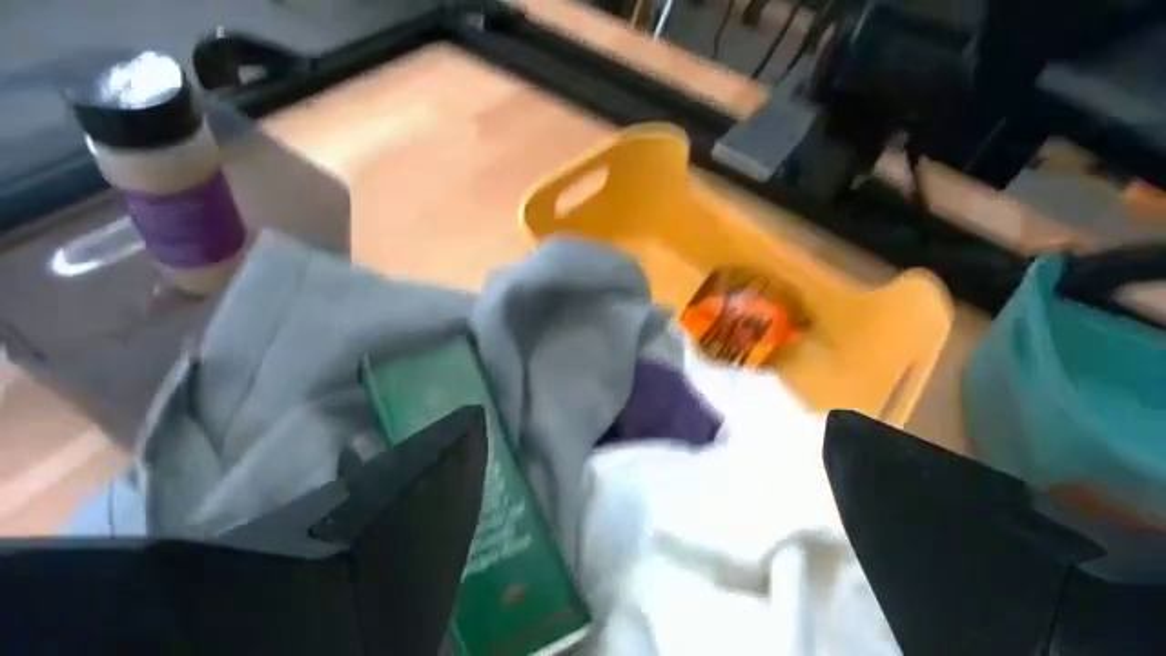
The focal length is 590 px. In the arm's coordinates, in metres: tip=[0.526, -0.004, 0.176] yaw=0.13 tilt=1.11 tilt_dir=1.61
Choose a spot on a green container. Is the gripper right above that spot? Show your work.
Green container: at (520, 611)
Where the gripper would land: (578, 573)
Gap right in the picture ≈ -0.017 m
Gap up in the picture ≈ -0.019 m
Picture right, in the arm's axes = (cos(yaw), sin(yaw)) = (cos(0.13), sin(0.13)) = (0.992, 0.130)
Picture up, in the arm's axes = (-sin(yaw), cos(yaw)) = (-0.130, 0.992)
Move = gap right * picture right + gap up * picture up = -0.017 * (0.992, 0.130) + (-0.019) * (-0.130, 0.992) = (-0.014, -0.021) m
Target = tip + move = (0.526, -0.004) + (-0.014, -0.021) = (0.512, -0.025) m
Length of the move = sqrt((-0.014)^2 + (-0.021)^2) = 0.025 m
Lined up (within 0.02 m)? 0.025 >= 0.02, so no
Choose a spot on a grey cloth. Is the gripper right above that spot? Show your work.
Grey cloth: at (261, 410)
Where the gripper would land: (578, 573)
Gap right in the picture ≈ -0.086 m
Gap up in the picture ≈ 0.026 m
Picture right, in the arm's axes = (cos(yaw), sin(yaw)) = (cos(0.13), sin(0.13)) = (0.992, 0.130)
Picture up, in the arm's axes = (-sin(yaw), cos(yaw)) = (-0.130, 0.992)
Move = gap right * picture right + gap up * picture up = -0.086 * (0.992, 0.130) + 0.026 * (-0.130, 0.992) = (-0.089, 0.015) m
Target = tip + move = (0.526, -0.004) + (-0.089, 0.015) = (0.437, 0.011) m
Length of the move = sqrt((-0.089)^2 + 0.015^2) = 0.090 m
Lined up (within 0.02 m)? 0.090 >= 0.02, so no
